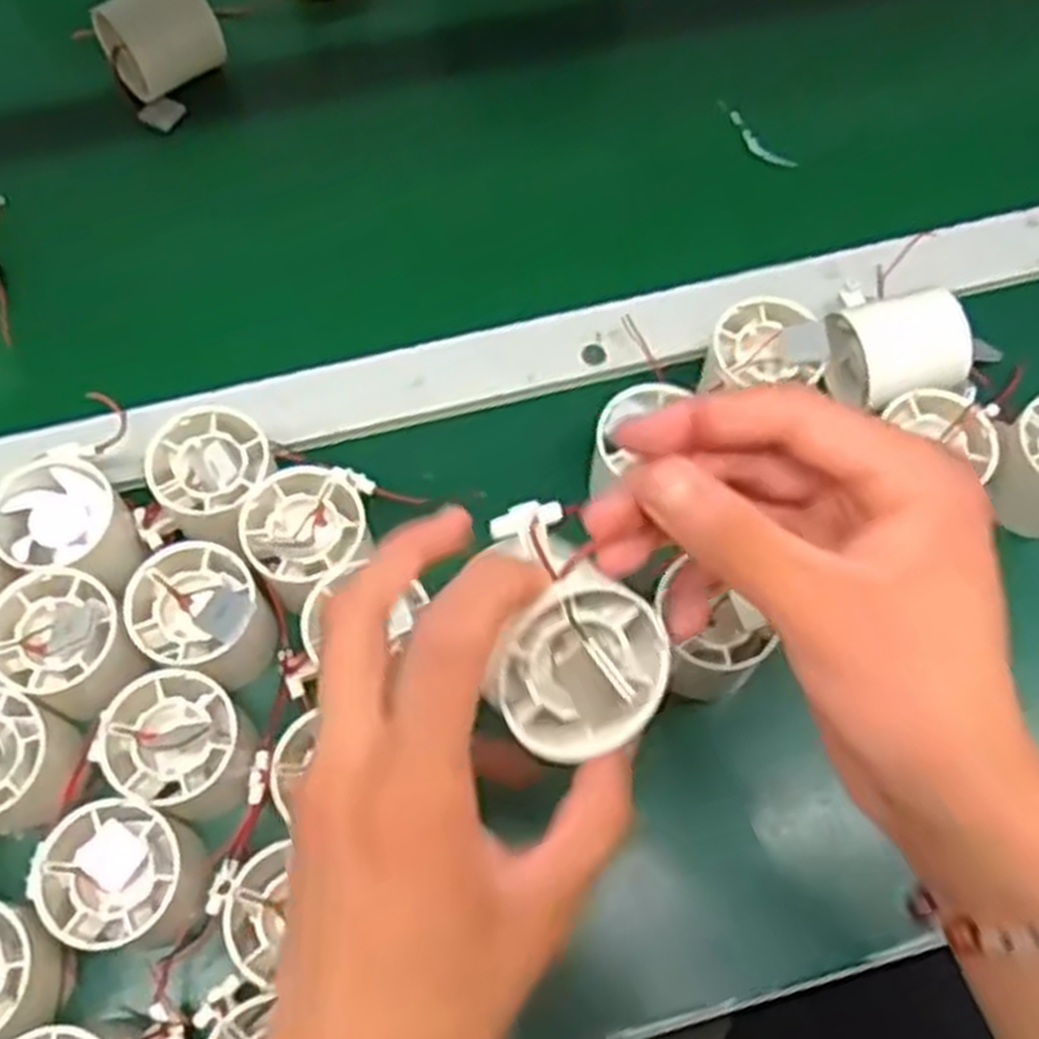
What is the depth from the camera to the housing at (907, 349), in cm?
51.4
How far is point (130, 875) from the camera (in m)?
0.394
